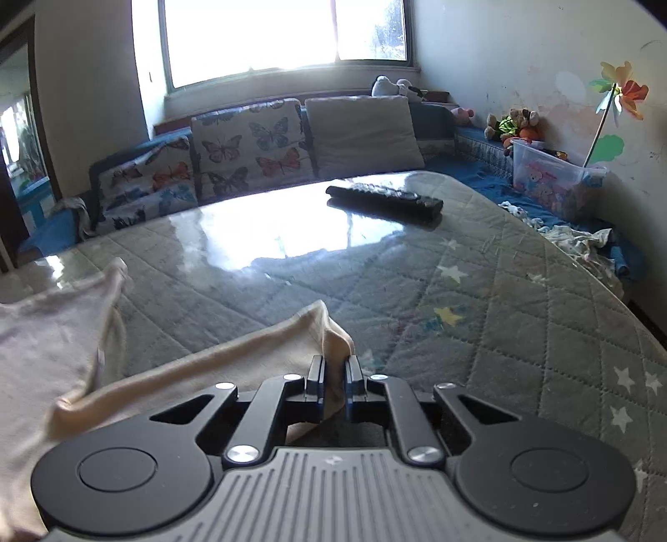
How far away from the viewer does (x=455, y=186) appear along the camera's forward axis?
1.498ft

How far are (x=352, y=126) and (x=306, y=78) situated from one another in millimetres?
948

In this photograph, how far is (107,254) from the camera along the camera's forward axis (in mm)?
373

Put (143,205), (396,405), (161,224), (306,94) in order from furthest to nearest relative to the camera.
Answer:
(306,94)
(143,205)
(161,224)
(396,405)

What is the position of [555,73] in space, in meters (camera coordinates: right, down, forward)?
(1.090, -1.051, 0.933)

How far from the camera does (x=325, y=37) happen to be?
1.942 metres

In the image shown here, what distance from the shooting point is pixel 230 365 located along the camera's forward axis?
204 mm

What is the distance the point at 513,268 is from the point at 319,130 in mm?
1542

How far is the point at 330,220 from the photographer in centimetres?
37.6

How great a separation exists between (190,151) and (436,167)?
53.11 inches

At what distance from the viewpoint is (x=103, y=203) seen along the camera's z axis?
53.23 inches

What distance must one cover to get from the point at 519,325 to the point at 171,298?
31.1 centimetres

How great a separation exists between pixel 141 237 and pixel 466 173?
4.998 ft

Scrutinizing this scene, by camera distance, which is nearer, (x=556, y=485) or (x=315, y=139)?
(x=556, y=485)

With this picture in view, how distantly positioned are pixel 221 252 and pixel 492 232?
0.318 meters

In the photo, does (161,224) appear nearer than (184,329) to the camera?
No

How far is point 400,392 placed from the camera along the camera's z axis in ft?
0.285

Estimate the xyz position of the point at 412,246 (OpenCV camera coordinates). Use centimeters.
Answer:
(8.3, -4.4, 31.3)

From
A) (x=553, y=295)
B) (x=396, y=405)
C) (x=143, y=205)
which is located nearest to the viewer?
(x=396, y=405)

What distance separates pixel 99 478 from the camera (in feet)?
0.126

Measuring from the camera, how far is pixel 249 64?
1.964 meters

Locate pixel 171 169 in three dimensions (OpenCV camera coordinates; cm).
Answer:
(-86.1, -64.1, 142.2)

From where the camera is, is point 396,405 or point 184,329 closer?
point 396,405
